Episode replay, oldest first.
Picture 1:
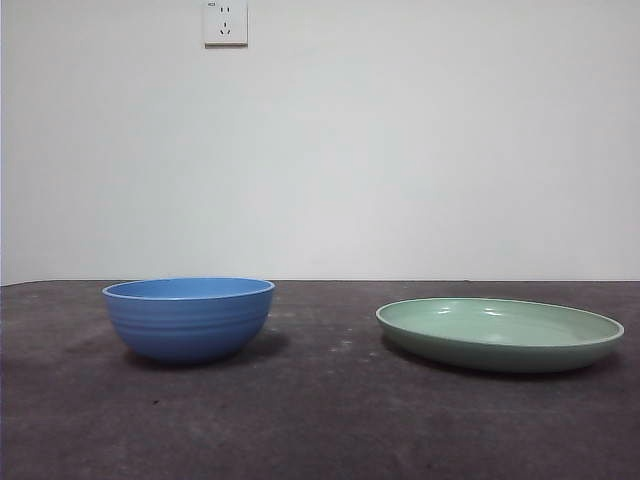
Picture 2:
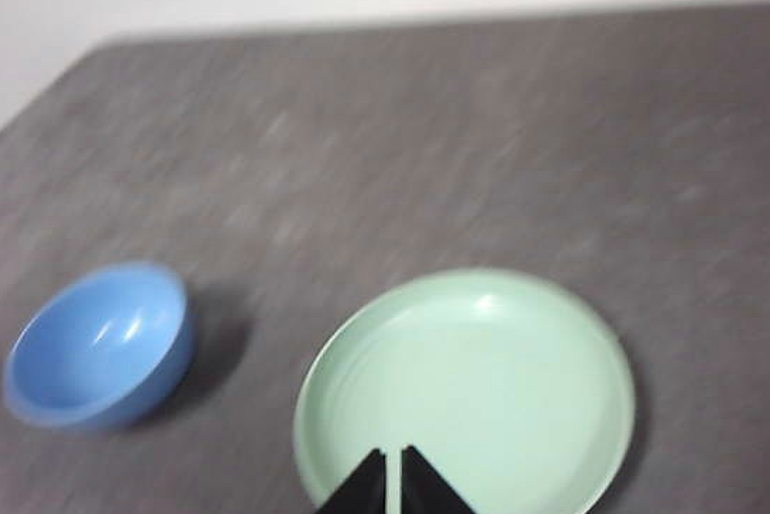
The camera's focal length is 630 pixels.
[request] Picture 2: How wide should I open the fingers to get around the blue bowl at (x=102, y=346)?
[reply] Best guess: 0.136 m.
